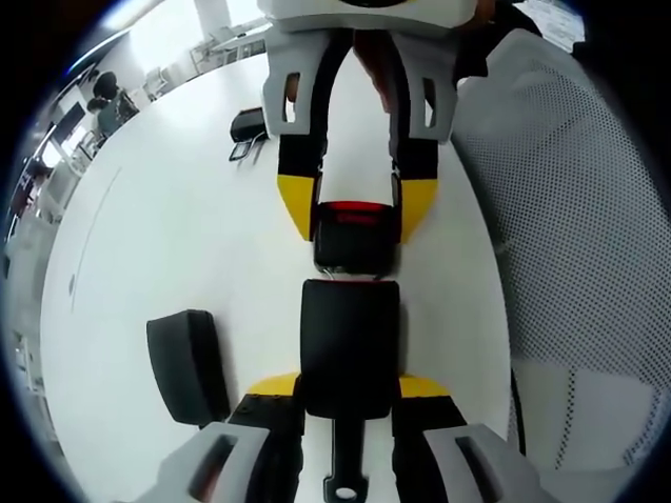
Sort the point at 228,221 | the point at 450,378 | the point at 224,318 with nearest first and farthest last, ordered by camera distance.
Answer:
1. the point at 450,378
2. the point at 224,318
3. the point at 228,221

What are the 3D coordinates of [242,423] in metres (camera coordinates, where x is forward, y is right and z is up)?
(0.053, -0.032, -0.057)

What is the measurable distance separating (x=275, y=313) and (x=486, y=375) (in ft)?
0.494

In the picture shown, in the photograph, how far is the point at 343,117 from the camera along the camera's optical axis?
219mm

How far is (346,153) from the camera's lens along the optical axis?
0.192 meters

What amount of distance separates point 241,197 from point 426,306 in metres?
0.170

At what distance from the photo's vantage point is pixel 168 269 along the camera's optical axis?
15.7cm

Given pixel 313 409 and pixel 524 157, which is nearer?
pixel 313 409

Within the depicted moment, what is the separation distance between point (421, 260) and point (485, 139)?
15.5 cm

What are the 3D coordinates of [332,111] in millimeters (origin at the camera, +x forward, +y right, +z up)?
(226, -6, 166)

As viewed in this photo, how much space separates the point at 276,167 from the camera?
0.190 meters

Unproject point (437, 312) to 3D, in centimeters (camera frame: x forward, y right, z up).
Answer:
(13.0, 6.6, -3.9)

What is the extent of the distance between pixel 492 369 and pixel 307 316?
13.1 centimetres

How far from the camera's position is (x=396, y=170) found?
118 mm

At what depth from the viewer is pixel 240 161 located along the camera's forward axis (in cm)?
20.0

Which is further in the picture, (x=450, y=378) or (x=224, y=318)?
(x=224, y=318)

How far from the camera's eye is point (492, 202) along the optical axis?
0.563 ft

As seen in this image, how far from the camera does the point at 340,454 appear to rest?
0.088 metres

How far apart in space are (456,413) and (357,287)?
0.234 feet

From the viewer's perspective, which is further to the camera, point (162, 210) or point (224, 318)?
point (162, 210)

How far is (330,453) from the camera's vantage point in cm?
9.7

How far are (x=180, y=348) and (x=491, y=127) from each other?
31.2 cm

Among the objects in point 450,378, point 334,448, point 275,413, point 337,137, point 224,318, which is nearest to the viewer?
point 275,413
